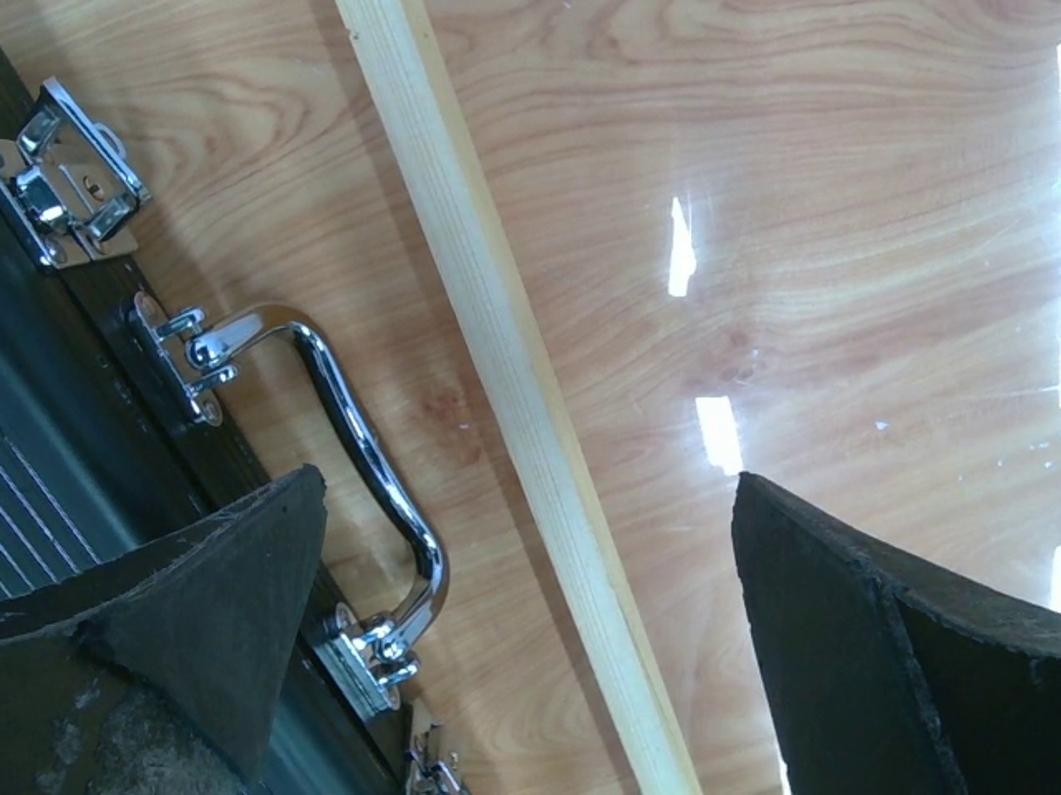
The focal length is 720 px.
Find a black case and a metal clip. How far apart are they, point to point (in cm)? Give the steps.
Black case: at (9, 464), depth ≈ 13.9 cm
Metal clip: at (62, 181), depth ≈ 14.8 cm
Gap across the image ≈ 5.9 cm
Depth gap = 14.8 - 13.9 = 0.9 cm
Distance = √(gap across the image² + depth gap²) = √(5.9² + 0.9²) = 6.0 cm
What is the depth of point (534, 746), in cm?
25.0
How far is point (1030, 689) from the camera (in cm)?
6.2
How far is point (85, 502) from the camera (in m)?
0.14
